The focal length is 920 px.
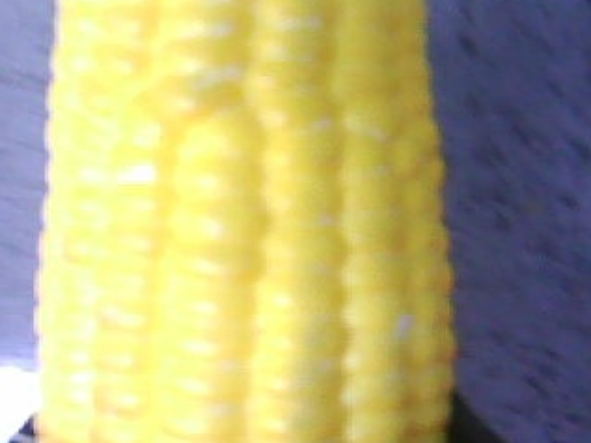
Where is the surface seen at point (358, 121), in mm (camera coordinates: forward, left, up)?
(88, -6, 10)

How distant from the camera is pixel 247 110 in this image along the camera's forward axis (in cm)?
8.4

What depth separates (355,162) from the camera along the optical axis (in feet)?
0.286

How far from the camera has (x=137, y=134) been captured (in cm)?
8.5

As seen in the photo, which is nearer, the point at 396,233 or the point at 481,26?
the point at 396,233

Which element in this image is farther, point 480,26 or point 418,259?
point 480,26

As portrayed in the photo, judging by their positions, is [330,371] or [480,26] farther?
[480,26]

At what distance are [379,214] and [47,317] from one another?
0.116 ft

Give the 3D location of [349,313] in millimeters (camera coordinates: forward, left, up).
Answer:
(85, -5, -9)

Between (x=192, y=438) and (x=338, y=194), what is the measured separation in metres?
0.026

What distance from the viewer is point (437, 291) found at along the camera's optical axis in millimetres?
95

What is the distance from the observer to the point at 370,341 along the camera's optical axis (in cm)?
8.6

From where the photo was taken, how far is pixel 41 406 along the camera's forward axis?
91 millimetres

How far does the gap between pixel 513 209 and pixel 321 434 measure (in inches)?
4.13

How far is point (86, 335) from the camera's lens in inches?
3.37

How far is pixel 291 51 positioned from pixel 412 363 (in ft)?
0.105

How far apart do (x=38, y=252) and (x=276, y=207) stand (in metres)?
0.122

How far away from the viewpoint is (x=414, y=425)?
89mm

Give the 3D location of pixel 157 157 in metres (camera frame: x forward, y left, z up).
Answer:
(0.084, 0.013, 0.006)

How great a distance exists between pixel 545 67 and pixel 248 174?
0.358ft

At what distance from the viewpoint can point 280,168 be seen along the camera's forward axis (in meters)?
0.084
